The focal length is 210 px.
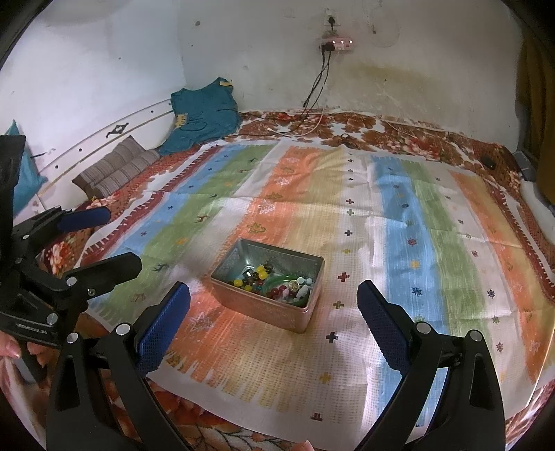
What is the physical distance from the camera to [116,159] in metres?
0.72

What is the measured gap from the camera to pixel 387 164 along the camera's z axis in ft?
2.11

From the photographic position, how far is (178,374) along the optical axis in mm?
200

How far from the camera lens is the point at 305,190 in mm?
545

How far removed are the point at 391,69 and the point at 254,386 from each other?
4.062ft

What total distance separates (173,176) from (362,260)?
0.68m

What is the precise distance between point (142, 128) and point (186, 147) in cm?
34.5

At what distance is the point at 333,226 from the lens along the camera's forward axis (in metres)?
0.44

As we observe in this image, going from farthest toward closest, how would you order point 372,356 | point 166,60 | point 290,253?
1. point 166,60
2. point 290,253
3. point 372,356

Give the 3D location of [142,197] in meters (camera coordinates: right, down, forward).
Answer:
(-0.443, -0.096, 0.600)

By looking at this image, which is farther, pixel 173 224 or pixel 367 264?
pixel 173 224

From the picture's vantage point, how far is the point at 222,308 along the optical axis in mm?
314

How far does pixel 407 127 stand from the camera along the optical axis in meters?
0.81

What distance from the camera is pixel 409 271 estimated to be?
32.8cm

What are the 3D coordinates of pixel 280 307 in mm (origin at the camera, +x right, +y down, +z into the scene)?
(5, 98, 246)

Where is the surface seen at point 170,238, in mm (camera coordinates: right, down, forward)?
(-239, 25, 438)

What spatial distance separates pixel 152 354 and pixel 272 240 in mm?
365

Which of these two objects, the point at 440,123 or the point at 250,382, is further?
the point at 440,123

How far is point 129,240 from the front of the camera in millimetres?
440

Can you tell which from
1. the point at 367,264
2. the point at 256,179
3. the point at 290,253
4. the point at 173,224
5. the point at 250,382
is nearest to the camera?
the point at 250,382

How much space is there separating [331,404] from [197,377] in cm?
16.2

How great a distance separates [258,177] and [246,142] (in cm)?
33.5

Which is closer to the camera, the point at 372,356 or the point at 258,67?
the point at 372,356
